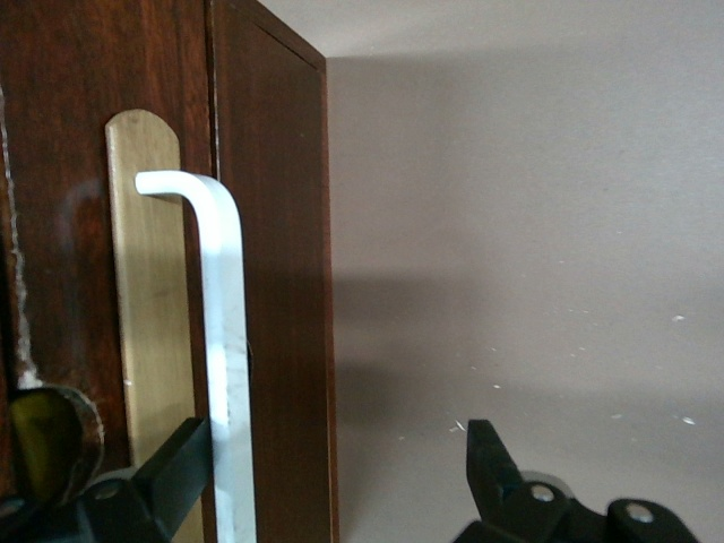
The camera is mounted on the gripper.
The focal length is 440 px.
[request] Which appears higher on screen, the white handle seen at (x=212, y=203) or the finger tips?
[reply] the white handle seen at (x=212, y=203)
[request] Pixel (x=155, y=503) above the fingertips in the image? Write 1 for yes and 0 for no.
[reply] 0
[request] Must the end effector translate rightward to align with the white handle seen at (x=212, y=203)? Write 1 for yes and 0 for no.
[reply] 0
